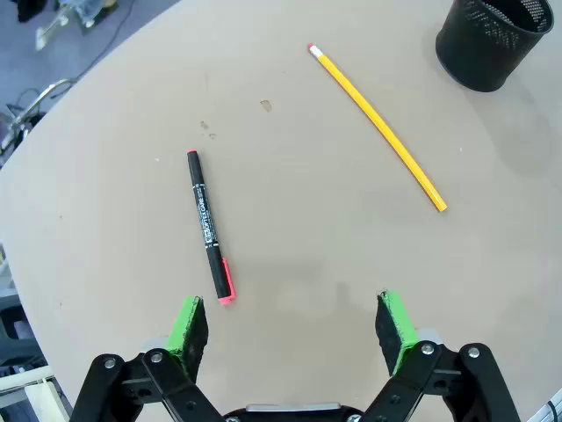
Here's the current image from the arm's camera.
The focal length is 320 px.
Q: how far the red marker near (210, 228) from the table near (290, 96)
A: Roughly 0.132 meters.
Q: How far does the camera sit from the surface at (170, 162)?
A: 0.276 meters, roughly.
Q: between the surface at (146, 387) and the red marker near (210, 228) which is further from camera
A: the red marker near (210, 228)
Q: Order the table near (290, 96) and the pen holder near (495, 40) by distance to the camera: which is closest?
A: Closer: the pen holder
Q: Please report the distance between the lens and the surface at (42, 263).
A: Its depth is about 0.289 meters.
Q: Depth reading at the surface at (193, 330)?
A: Close to 0.119 meters.
